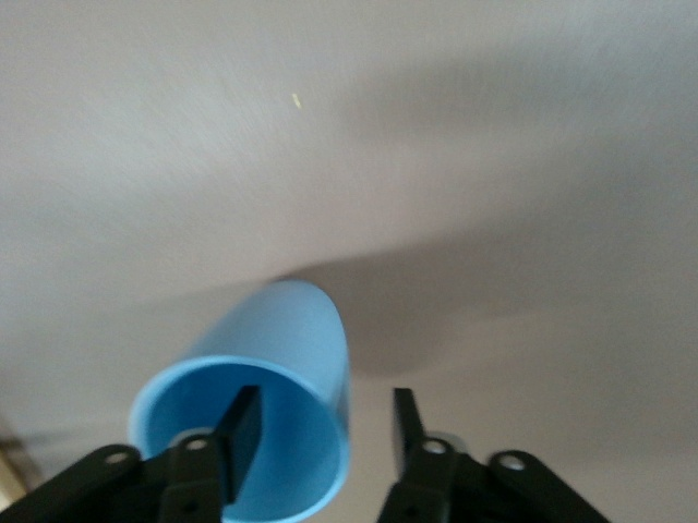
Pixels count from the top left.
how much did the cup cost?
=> Can't tell the cup's price from a photo.
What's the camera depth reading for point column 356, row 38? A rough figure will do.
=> approximately 20 cm
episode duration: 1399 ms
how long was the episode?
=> 1399 ms
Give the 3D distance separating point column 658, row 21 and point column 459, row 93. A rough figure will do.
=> approximately 9 cm
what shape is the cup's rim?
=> The rim is round.
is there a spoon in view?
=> no, no spoon
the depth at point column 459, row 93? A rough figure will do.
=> approximately 21 cm
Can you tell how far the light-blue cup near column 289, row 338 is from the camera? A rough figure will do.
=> approximately 16 cm
